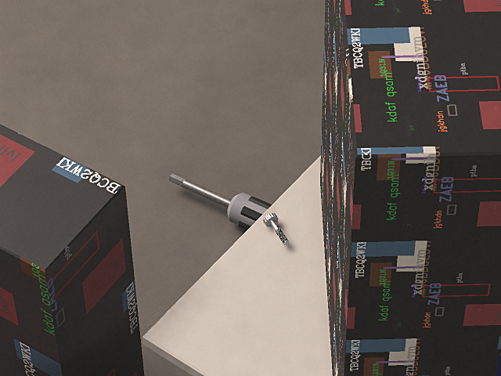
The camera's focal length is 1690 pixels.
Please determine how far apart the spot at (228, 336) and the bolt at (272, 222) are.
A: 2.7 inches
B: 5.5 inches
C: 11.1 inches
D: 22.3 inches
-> A: 2.7 inches
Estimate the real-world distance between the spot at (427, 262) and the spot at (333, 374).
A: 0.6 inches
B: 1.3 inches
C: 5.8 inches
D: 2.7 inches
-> C: 5.8 inches
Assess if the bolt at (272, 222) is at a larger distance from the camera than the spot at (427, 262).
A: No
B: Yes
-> B: Yes
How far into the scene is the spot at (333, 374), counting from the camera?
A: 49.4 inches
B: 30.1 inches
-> B: 30.1 inches
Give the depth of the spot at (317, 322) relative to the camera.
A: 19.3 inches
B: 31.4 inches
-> B: 31.4 inches
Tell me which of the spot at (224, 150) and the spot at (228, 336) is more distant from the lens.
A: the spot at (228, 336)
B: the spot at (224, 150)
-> B: the spot at (224, 150)
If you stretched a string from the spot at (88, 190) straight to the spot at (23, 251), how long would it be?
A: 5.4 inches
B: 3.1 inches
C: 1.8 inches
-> C: 1.8 inches
